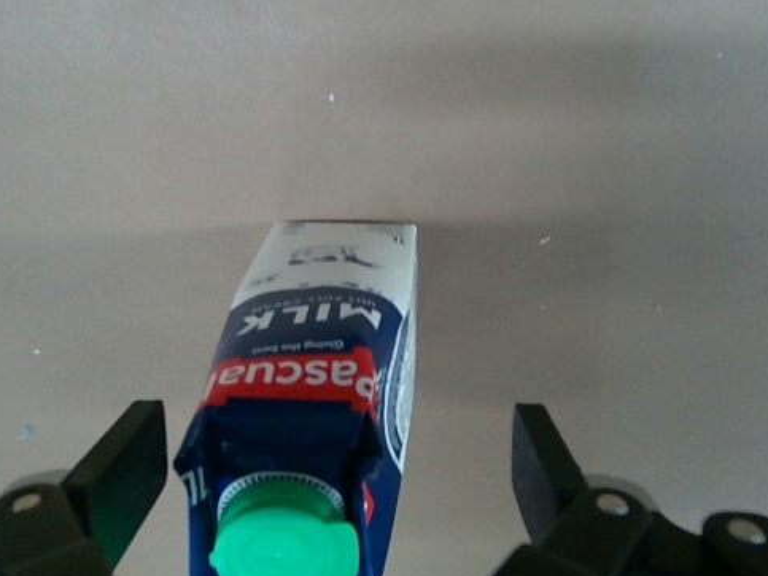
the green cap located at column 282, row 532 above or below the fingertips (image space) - below
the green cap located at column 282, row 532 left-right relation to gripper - left
